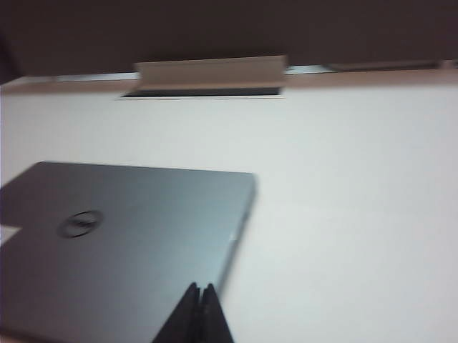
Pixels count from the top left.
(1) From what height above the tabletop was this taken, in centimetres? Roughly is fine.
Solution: 22 centimetres
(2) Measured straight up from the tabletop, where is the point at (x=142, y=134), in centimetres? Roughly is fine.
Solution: 0 centimetres
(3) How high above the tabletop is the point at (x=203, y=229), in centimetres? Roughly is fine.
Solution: 2 centimetres
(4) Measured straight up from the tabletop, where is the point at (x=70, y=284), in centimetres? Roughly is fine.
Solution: 2 centimetres
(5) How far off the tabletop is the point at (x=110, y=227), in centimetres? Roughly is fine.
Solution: 2 centimetres
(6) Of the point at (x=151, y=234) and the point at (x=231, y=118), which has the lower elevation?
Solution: the point at (x=231, y=118)
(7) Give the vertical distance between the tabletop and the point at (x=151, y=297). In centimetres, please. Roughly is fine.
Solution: 2 centimetres
